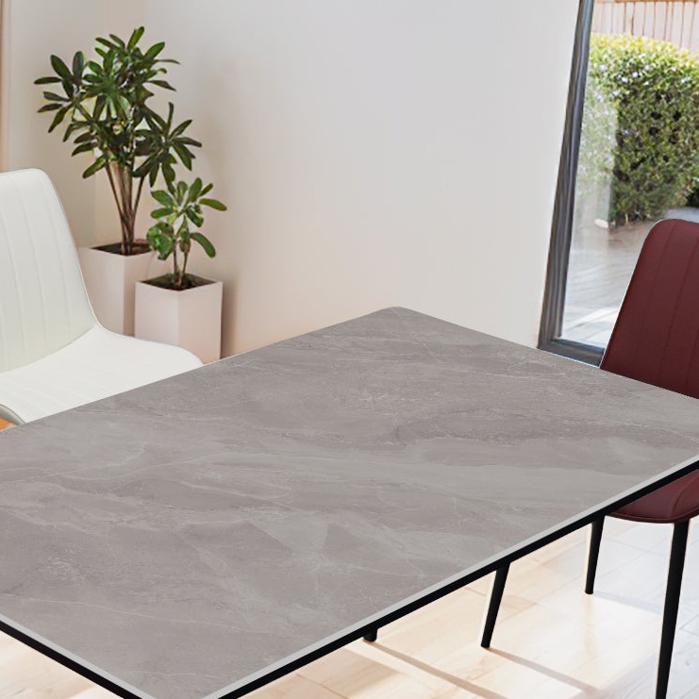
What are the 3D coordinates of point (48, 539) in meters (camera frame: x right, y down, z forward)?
(-0.39, 0.25, 1.82)

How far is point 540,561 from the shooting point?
145 inches

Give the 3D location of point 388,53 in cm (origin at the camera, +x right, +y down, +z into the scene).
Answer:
(12, -92, 450)

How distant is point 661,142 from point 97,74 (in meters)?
1.75

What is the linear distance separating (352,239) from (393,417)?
7.64ft

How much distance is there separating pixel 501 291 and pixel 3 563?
296 centimetres

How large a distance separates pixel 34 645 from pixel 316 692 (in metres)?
1.43

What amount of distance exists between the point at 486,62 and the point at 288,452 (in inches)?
97.0

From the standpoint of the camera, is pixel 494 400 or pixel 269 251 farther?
pixel 269 251

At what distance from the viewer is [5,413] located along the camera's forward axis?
300cm

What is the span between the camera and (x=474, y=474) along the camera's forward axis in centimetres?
214

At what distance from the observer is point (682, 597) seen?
3.47 metres

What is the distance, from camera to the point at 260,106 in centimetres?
476

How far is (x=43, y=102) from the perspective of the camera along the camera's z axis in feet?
15.2

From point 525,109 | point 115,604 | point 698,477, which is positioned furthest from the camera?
point 525,109

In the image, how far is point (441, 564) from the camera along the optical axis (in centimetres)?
182

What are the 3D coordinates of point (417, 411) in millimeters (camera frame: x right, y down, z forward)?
(112, 105, 2417)

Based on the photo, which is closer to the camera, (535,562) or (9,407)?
(9,407)

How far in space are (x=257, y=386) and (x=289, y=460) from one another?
37 cm

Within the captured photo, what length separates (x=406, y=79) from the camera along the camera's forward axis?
14.7ft

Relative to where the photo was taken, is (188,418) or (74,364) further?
(74,364)

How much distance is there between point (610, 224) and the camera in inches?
181

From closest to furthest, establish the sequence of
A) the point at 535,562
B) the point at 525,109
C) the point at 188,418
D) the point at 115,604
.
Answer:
1. the point at 115,604
2. the point at 188,418
3. the point at 535,562
4. the point at 525,109
